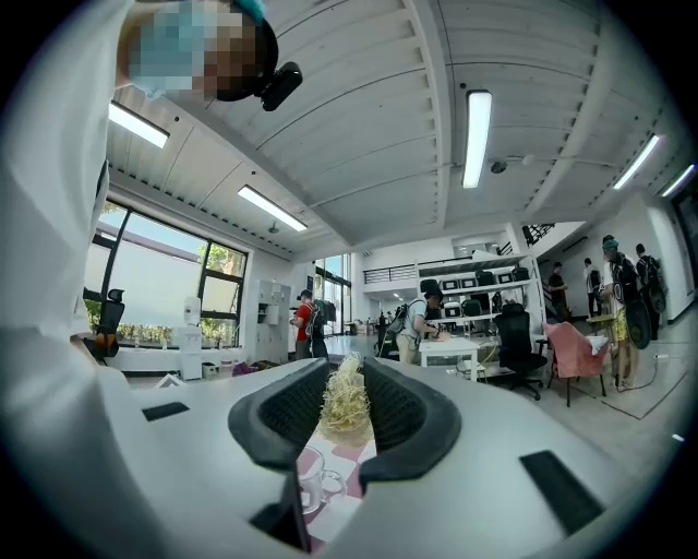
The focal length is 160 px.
depth of point x=373, y=234 relative to point x=303, y=202, how much more
1: 1.24 metres 2: 2.38 metres 3: 8.70 metres 4: 4.55 metres

1

How far away does point x=454, y=183 sit from the point where this was shot?
1: 3.38 metres 2: 1.99 metres

2

Depth of point x=321, y=280 minus depth of point x=315, y=195?
1: 0.55 metres 2: 2.60 metres 3: 1.20 metres

2

Could you estimate how far point x=291, y=183 is from the camera?
1: 0.58 metres 2: 3.82 metres 3: 1.09 metres 4: 2.04 metres

4

Camera-to-point x=453, y=274 range?
1: 2.67 metres 2: 5.11 metres

1

